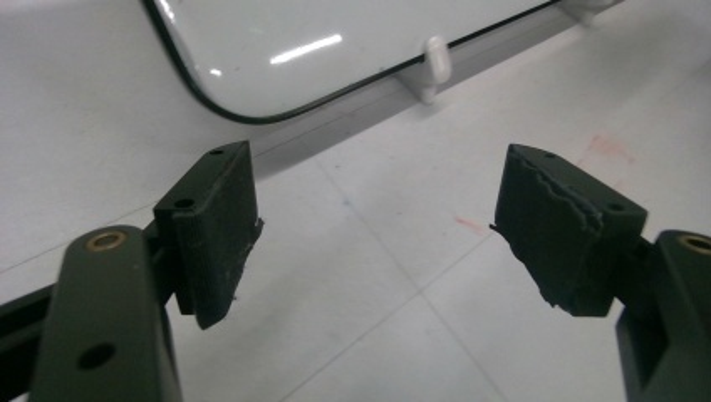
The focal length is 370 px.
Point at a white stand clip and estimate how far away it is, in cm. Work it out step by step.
Location: (421, 77)
Opposite edges: (411, 91), (448, 52)
Size in pixels = √((448 − 411)² + (91 − 52)²) = 54 px
Physical size ≈ 2.9 cm
Depth = focal length × physical size ÷ size in pixels = 370 × 2.9 ÷ 54 = 19.9 cm
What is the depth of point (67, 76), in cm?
17.5
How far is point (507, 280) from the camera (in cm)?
16.1
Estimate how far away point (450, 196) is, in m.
0.177
